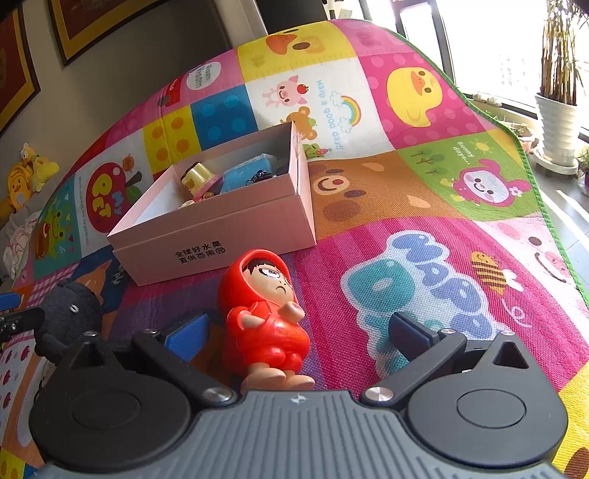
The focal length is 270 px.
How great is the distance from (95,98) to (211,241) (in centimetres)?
135.7

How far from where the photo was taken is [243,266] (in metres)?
0.140

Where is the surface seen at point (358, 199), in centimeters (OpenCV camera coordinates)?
(6.1, -5.0, 27.2)

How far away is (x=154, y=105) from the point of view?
0.411 m

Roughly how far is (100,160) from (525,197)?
722 mm

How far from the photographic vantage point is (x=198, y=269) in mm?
244

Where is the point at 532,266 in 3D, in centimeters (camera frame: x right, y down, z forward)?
(21.9, 1.7, 18.7)

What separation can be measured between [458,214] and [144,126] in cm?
50.7

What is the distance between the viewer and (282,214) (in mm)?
211

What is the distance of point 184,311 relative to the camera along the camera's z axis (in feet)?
0.703

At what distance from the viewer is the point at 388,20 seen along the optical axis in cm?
215.3

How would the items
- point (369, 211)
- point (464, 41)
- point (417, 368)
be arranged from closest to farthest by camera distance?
point (417, 368), point (369, 211), point (464, 41)

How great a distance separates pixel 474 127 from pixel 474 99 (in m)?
1.919

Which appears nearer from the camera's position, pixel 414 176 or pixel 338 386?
pixel 338 386

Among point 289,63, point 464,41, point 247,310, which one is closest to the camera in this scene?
point 247,310

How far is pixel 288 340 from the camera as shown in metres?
0.112

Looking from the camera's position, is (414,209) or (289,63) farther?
(289,63)

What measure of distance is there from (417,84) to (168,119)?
17.48 inches

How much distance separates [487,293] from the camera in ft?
0.497

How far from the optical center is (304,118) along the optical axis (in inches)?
16.07

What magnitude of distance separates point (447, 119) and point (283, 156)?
311 millimetres

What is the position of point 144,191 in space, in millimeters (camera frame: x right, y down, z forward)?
(-267, -101, 418)
